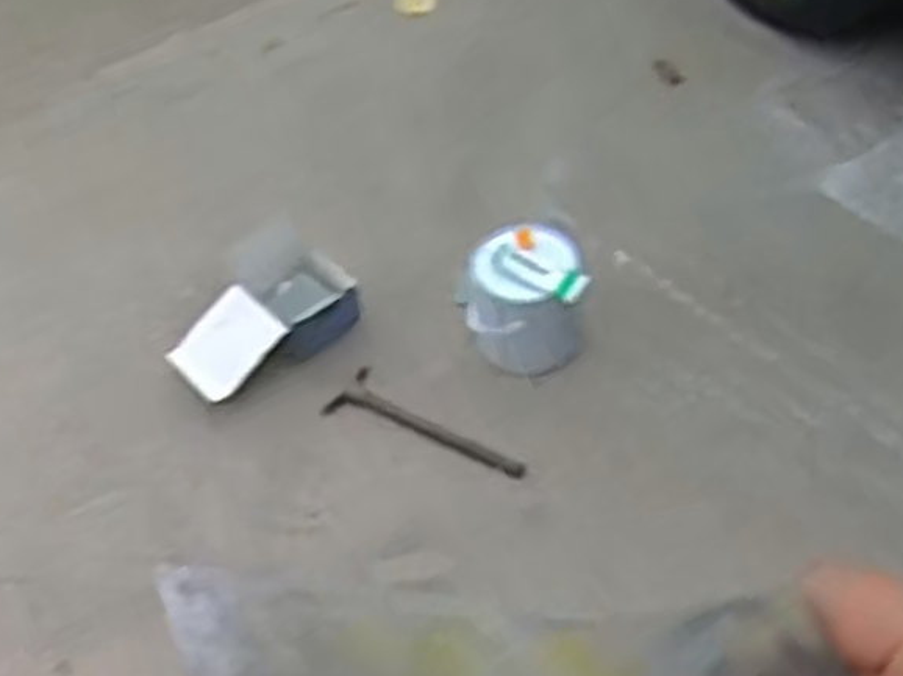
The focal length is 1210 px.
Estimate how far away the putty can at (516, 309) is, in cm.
171.4
